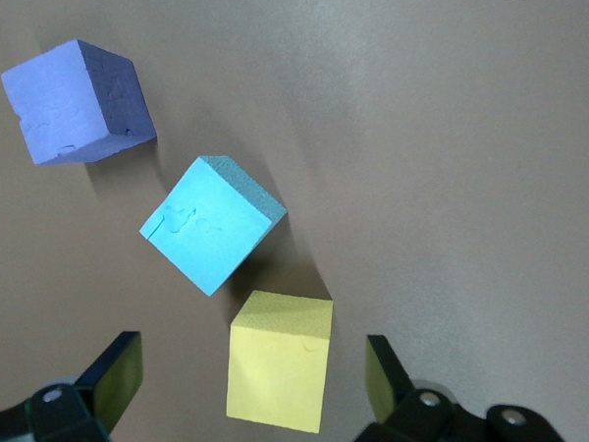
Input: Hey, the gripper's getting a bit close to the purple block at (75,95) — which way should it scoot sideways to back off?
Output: right
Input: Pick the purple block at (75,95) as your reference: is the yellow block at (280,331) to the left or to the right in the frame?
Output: right
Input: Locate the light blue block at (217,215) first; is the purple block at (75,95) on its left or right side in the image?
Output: left
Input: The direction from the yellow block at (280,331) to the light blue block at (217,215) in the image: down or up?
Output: up
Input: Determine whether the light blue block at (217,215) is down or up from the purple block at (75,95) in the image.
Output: down
